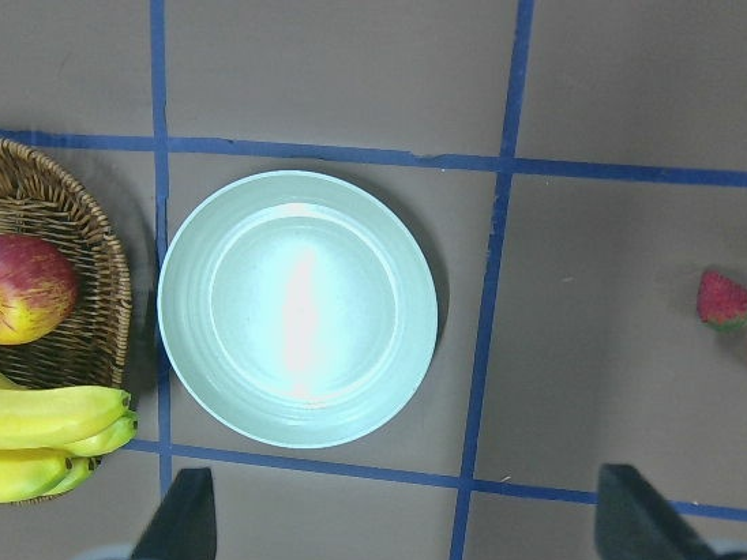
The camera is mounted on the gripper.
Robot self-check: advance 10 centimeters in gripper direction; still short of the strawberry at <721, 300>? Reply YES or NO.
YES.

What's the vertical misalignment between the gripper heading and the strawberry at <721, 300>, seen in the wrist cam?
Up 0.3 centimeters.

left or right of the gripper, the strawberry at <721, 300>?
Right.

